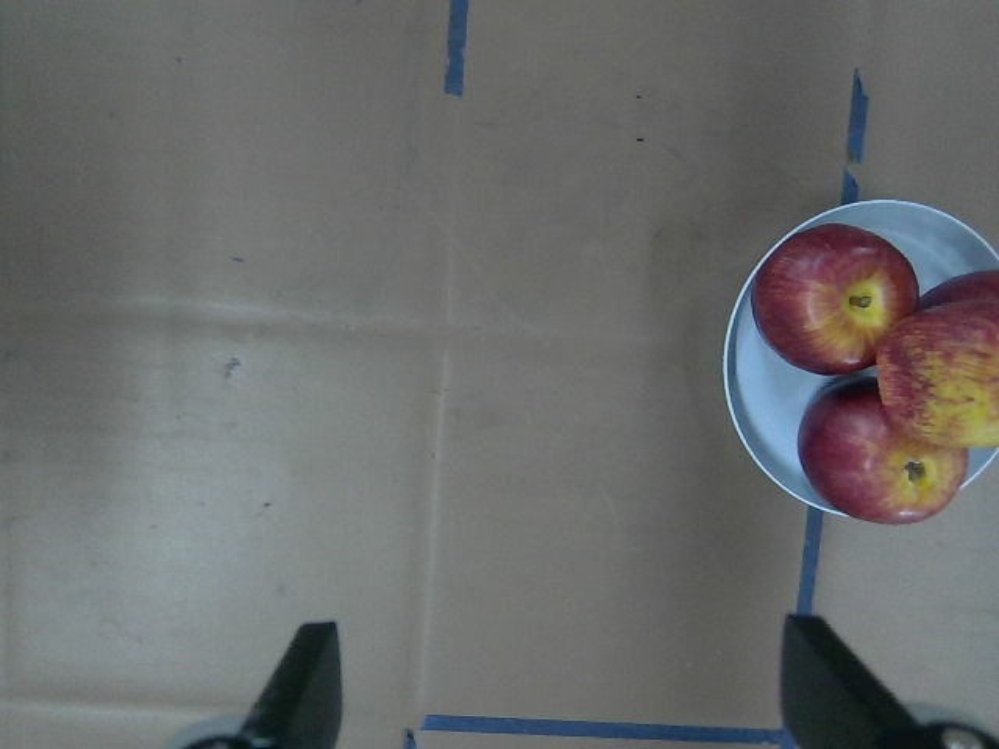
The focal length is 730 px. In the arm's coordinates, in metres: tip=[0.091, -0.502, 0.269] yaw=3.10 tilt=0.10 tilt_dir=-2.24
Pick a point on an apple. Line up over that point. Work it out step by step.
Apple: pixel (837, 284)
Going straight down, the gripper lands at: (500, 466)
Error right in the image ≈ 0.164 m
Error up in the image ≈ 0.096 m
Image right, in the arm's axes = (cos(yaw), sin(yaw)) = (cos(3.10), sin(3.10)) = (-0.999, 0.042)
Image up, in the arm's axes = (-sin(yaw), cos(yaw)) = (-0.042, -0.999)
Move = error right · image right + error up · image up = 0.164 · (-0.999, 0.042) + 0.096 · (-0.042, -0.999) = (-0.168, -0.089) m
New position = tip + move = (0.091, -0.502) + (-0.168, -0.089) = (-0.077, -0.591) m
Length of the move = √((-0.168)² + (-0.089)²) = 0.190 m
Lined up to begin with (within 0.02 m)? 0.190 ≥ 0.02, so no
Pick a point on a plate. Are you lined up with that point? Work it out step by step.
Plate: pixel (768, 394)
Going straight down, the gripper lands at: (500, 466)
Error right in the image ≈ 0.157 m
Error up in the image ≈ 0.040 m
Image right, in the arm's axes = (cos(yaw), sin(yaw)) = (cos(3.10), sin(3.10)) = (-0.999, 0.042)
Image up, in the arm's axes = (-sin(yaw), cos(yaw)) = (-0.042, -0.999)
Move = error right · image right + error up · image up = 0.157 · (-0.999, 0.042) + 0.040 · (-0.042, -0.999) = (-0.159, -0.033) m
New position = tip + move = (0.091, -0.502) + (-0.159, -0.033) = (-0.068, -0.535) m
Length of the move = √((-0.159)² + (-0.033)²) = 0.162 m
Lined up (within 0.02 m)? 0.162 ≥ 0.02, so no
